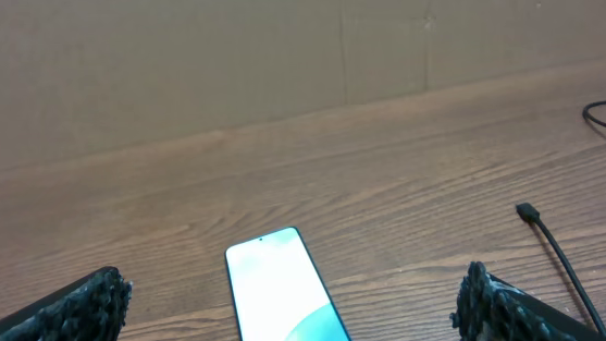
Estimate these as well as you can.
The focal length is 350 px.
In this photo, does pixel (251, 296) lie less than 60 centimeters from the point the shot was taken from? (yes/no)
Yes.
